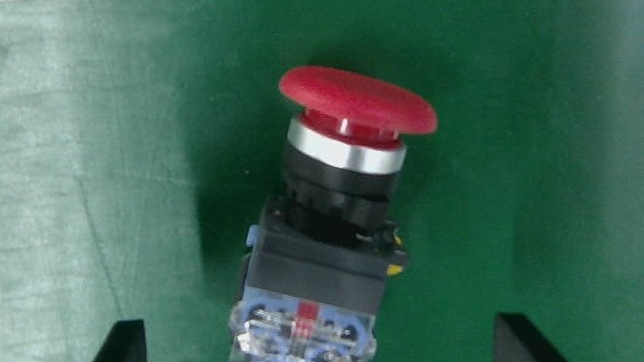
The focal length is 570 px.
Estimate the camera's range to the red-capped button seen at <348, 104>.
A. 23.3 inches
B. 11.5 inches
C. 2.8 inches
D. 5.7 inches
D.
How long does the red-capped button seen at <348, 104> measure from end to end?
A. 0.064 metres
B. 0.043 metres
B.
